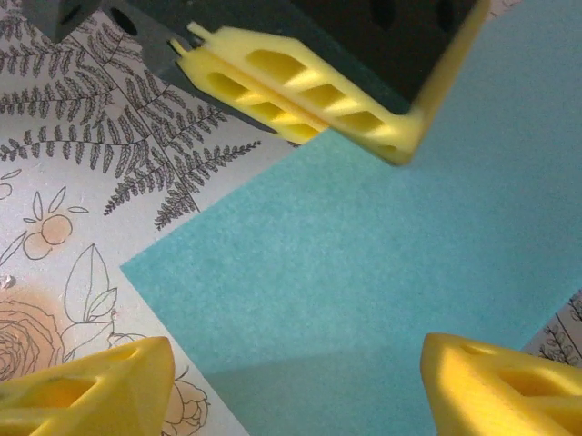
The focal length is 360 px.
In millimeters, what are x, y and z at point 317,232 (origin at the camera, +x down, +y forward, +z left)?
(4, 98, -7)

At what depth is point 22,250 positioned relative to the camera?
11.9 cm

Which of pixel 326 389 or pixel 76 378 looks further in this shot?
pixel 326 389

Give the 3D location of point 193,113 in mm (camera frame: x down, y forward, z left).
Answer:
(-41, 139, 39)

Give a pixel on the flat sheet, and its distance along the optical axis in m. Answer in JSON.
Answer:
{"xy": [346, 263], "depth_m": 0.100}

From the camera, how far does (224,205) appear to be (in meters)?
0.094

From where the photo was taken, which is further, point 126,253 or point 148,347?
point 126,253

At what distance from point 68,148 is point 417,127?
124 millimetres

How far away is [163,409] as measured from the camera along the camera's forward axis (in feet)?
0.287

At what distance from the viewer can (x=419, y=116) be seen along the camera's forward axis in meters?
0.069

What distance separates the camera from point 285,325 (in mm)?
96

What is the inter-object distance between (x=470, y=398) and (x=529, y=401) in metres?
0.013

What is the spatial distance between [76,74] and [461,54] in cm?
14.0

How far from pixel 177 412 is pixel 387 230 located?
3.38 inches

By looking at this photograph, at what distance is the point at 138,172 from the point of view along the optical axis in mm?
130

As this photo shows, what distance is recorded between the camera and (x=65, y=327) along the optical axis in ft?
0.373

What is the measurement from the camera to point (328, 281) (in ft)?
0.323

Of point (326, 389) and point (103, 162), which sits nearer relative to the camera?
point (326, 389)
